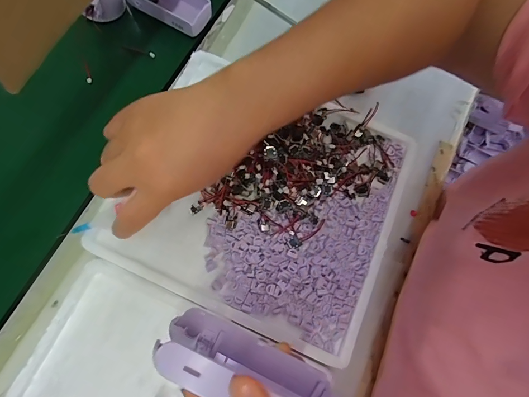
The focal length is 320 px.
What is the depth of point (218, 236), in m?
0.289
